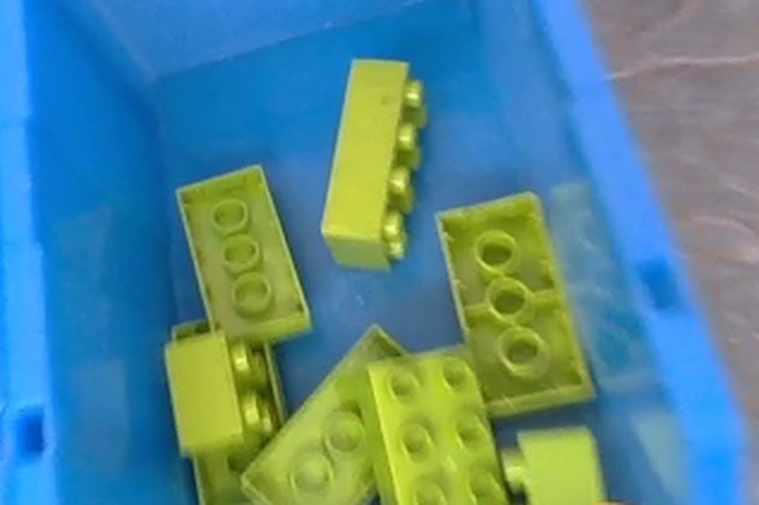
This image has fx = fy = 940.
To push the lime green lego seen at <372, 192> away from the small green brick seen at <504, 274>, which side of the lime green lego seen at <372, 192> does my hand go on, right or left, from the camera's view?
right
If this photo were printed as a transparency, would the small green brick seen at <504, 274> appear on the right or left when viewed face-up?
right
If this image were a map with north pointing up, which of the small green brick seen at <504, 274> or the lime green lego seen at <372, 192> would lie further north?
the lime green lego
